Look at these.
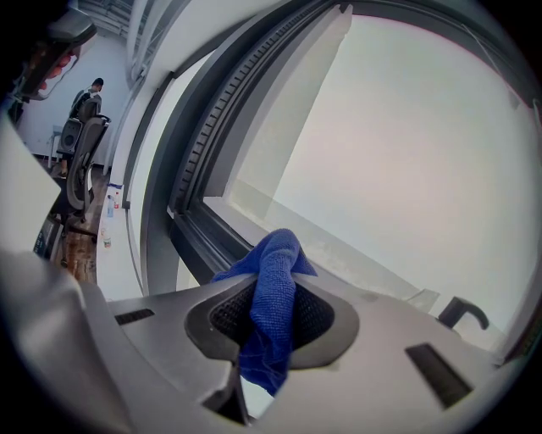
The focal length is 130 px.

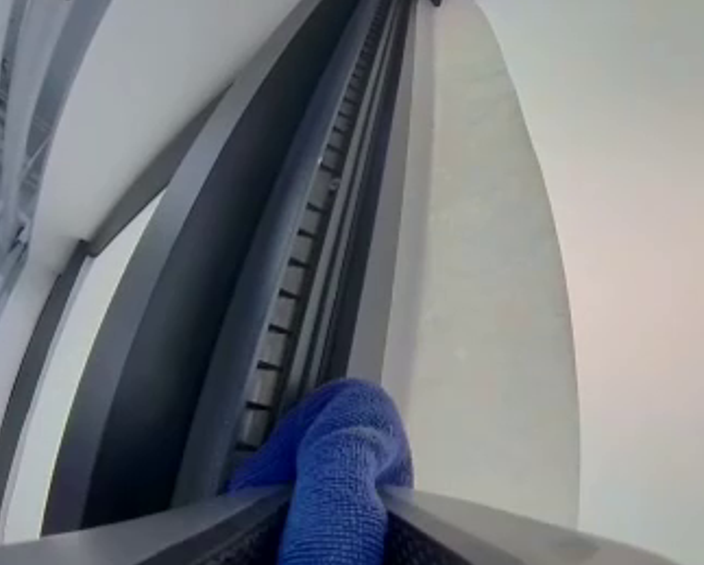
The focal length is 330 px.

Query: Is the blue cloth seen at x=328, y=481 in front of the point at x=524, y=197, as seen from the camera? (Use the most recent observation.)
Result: Yes.
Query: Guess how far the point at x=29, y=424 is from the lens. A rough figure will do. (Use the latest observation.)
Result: Close to 1003 millimetres.
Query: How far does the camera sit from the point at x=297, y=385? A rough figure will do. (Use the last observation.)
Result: I'd say 112 millimetres.
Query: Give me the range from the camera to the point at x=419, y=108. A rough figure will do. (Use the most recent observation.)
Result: I'd estimate 248 millimetres.
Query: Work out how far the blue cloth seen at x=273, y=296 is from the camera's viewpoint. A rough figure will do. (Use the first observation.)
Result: Maybe 76 millimetres.
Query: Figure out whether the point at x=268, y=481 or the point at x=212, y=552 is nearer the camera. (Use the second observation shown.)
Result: The point at x=212, y=552, I think.
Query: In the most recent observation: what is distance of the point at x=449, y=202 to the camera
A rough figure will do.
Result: 205 millimetres or so.
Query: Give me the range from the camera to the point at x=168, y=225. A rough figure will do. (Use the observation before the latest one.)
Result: Around 199 millimetres.
